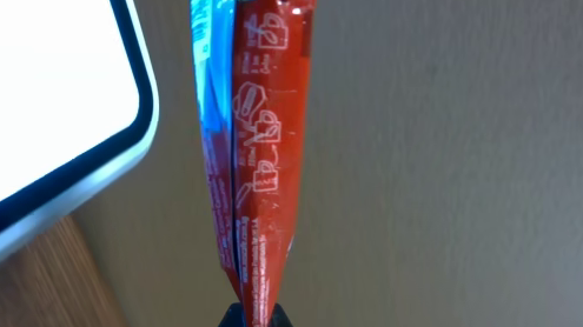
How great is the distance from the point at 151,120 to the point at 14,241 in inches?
2.34

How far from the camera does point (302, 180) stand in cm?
21.9

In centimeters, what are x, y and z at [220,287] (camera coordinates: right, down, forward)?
(-4.8, 8.4, 25.3)

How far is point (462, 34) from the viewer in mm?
189

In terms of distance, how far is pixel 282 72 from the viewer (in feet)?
0.24

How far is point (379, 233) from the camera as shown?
236 millimetres

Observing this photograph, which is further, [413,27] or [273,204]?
[413,27]

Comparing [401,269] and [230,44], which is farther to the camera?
[401,269]

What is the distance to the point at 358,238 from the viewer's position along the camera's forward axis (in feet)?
0.78

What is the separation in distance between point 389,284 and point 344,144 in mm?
105

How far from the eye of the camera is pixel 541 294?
25.8 cm

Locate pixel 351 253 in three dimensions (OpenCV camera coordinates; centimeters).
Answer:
(3.7, 5.7, 24.2)

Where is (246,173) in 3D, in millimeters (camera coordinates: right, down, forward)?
(-9, 2, 73)

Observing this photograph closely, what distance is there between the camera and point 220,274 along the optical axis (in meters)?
0.25

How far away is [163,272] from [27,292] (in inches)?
3.33

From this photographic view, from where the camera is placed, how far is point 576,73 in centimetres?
19.8

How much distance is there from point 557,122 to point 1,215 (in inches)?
9.48

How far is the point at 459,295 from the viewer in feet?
0.85

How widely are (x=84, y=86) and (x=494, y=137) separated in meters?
0.20

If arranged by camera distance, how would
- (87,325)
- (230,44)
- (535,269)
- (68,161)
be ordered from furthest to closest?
(535,269)
(87,325)
(68,161)
(230,44)

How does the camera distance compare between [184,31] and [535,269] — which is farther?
[535,269]

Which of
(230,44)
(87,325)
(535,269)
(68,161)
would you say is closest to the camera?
(230,44)

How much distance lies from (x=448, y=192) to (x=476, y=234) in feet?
0.12
